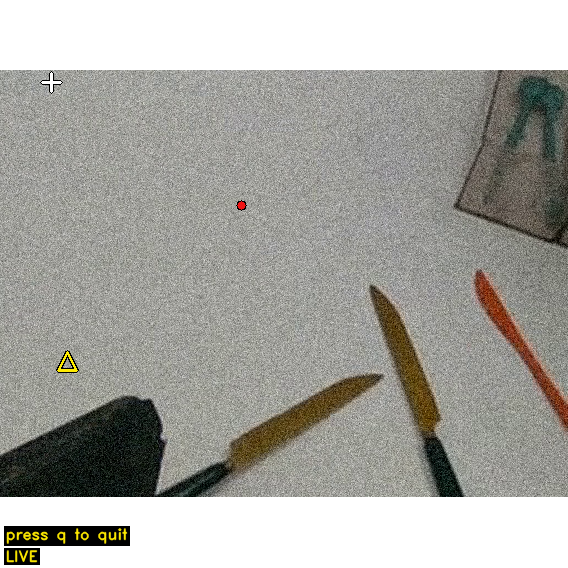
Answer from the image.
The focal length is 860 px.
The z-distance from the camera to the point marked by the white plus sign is 61.8 centimeters.
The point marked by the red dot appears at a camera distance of 57.6 centimeters.
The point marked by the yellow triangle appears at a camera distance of 48.0 centimeters.
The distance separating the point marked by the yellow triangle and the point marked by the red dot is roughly 15.8 centimeters.
